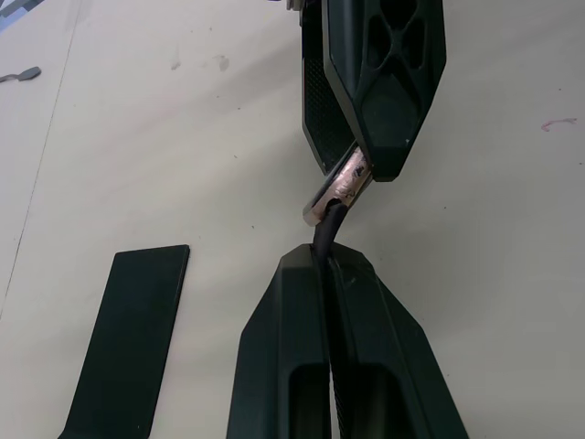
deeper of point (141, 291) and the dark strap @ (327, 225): point (141, 291)
